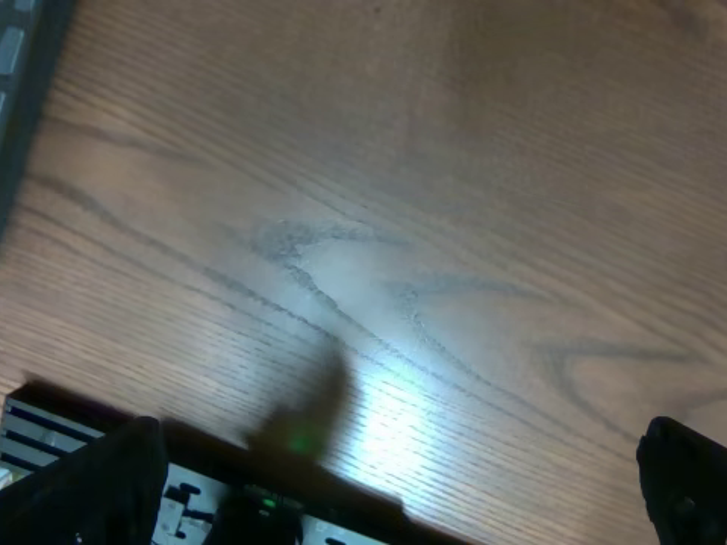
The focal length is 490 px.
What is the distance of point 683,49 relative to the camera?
28.2 centimetres

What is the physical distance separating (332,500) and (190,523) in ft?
0.334

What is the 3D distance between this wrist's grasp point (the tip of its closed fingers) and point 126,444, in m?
0.048

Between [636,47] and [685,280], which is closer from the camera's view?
[636,47]

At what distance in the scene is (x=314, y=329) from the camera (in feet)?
1.139

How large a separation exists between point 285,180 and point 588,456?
289 mm

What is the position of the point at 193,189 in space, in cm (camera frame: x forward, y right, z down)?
(33.6, -11.3, -5.5)

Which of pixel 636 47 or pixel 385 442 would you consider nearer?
pixel 636 47

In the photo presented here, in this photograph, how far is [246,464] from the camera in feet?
1.235

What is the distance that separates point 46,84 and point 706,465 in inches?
15.52

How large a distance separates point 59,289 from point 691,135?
0.437 metres

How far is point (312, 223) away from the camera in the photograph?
33.1 cm

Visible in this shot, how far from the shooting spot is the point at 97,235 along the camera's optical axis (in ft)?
1.151

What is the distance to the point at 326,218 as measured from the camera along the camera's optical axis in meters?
0.329

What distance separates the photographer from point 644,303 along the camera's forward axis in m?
0.317

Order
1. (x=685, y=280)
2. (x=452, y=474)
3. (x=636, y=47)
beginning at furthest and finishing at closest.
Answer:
(x=452, y=474) > (x=685, y=280) > (x=636, y=47)

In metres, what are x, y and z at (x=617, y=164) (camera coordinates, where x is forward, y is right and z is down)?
(0.300, 0.161, -0.069)

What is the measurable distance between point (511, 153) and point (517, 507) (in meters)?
0.258

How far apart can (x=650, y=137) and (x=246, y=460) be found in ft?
1.181

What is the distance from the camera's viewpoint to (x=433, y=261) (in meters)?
0.327

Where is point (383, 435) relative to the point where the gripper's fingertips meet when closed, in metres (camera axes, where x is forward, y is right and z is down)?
(0.264, 0.010, 0.085)

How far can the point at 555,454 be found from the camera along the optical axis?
34.7 centimetres

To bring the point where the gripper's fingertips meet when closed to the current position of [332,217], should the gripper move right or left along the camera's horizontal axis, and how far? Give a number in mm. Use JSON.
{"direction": "left", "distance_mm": 26}

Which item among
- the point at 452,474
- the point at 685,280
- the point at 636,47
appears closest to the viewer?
the point at 636,47

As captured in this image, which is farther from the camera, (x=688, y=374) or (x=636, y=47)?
(x=688, y=374)

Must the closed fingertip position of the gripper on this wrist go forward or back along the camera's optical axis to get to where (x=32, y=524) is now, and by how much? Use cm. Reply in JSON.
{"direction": "back", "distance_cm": 2.6}

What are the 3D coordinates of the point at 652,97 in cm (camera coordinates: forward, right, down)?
(28.9, 17.8, -10.8)
